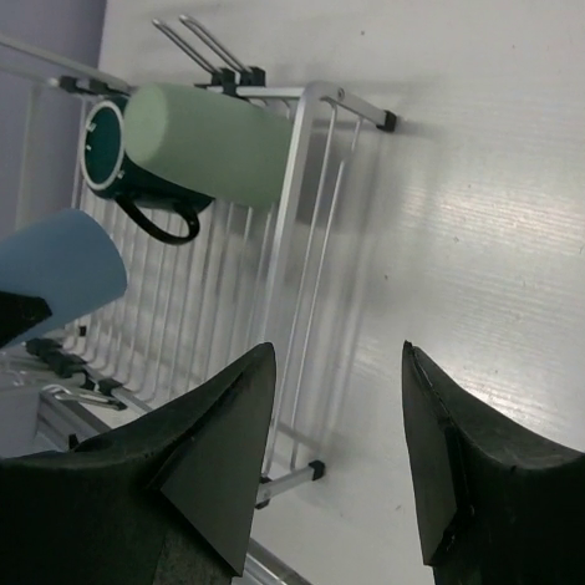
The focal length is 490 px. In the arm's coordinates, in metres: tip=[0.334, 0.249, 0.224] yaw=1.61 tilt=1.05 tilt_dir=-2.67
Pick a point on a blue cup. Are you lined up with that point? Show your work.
Blue cup: pixel (62, 260)
Where the gripper would land if lowered vertically: (537, 333)
Gap right in the image ≈ -0.266 m
Gap up in the image ≈ 0.048 m
Image right, in the arm's axes = (cos(yaw), sin(yaw)) = (cos(1.61), sin(1.61)) = (-0.039, 0.999)
Image up, in the arm's axes = (-sin(yaw), cos(yaw)) = (-0.999, -0.039)
Move = gap right × image right + gap up × image up = -0.266 × (-0.039, 0.999) + 0.048 × (-0.999, -0.039) = (-0.038, -0.268) m
New position = tip + move = (0.334, 0.249) + (-0.038, -0.268) = (0.296, -0.019) m
Length of the move = √((-0.038)² + (-0.268)²) = 0.271 m
Lined up (within 0.02 m)? 0.271 ≥ 0.02, so no
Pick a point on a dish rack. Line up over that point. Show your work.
Dish rack: pixel (253, 283)
Where the gripper would land if lowered vertically: (537, 333)
Gap right in the image ≈ -0.264 m
Gap up in the image ≈ 0.040 m
Image right, in the arm's axes = (cos(yaw), sin(yaw)) = (cos(1.61), sin(1.61)) = (-0.039, 0.999)
Image up, in the arm's axes = (-sin(yaw), cos(yaw)) = (-0.999, -0.039)
Move = gap right × image right + gap up × image up = -0.264 × (-0.039, 0.999) + 0.040 × (-0.999, -0.039) = (-0.030, -0.265) m
New position = tip + move = (0.334, 0.249) + (-0.030, -0.265) = (0.304, -0.016) m
Length of the move = √((-0.030)² + (-0.265)²) = 0.267 m
Lined up before moving (within 0.02 m)? 0.267 ≥ 0.02, so no
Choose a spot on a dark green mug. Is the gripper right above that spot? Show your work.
Dark green mug: pixel (115, 179)
Where the gripper would land if lowered vertically: (537, 333)
Gap right in the image ≈ -0.270 m
Gap up in the image ≈ 0.113 m
Image right, in the arm's axes = (cos(yaw), sin(yaw)) = (cos(1.61), sin(1.61)) = (-0.039, 0.999)
Image up, in the arm's axes = (-sin(yaw), cos(yaw)) = (-0.999, -0.039)
Move = gap right × image right + gap up × image up = -0.270 × (-0.039, 0.999) + 0.113 × (-0.999, -0.039) = (-0.102, -0.274) m
New position = tip + move = (0.334, 0.249) + (-0.102, -0.274) = (0.232, -0.025) m
Length of the move = √((-0.102)² + (-0.274)²) = 0.292 m
Lined up (within 0.02 m)? 0.292 ≥ 0.02, so no
